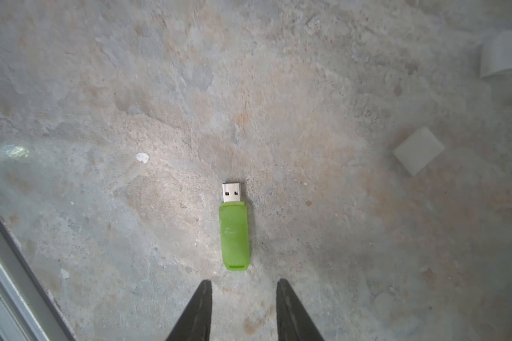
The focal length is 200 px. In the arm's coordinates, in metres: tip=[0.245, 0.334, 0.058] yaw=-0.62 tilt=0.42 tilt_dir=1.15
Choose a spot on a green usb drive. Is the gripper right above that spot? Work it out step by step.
Green usb drive: at (233, 212)
Going straight down, the gripper lands at: (250, 254)
Offset right in the image: about -0.011 m
Offset up in the image: about 0.025 m
Image right, in the arm's axes = (cos(yaw), sin(yaw)) = (cos(-0.62), sin(-0.62)) = (0.814, -0.581)
Image up, in the arm's axes = (-sin(yaw), cos(yaw)) = (0.581, 0.814)
Move = offset right * image right + offset up * image up = -0.011 * (0.814, -0.581) + 0.025 * (0.581, 0.814) = (0.006, 0.027) m
New position = tip + move = (0.245, 0.334) + (0.006, 0.027) = (0.251, 0.361) m
Distance to move = sqrt(0.006^2 + 0.027^2) = 0.028 m
Lined up (within 0.02 m)? 0.028 >= 0.02, so no
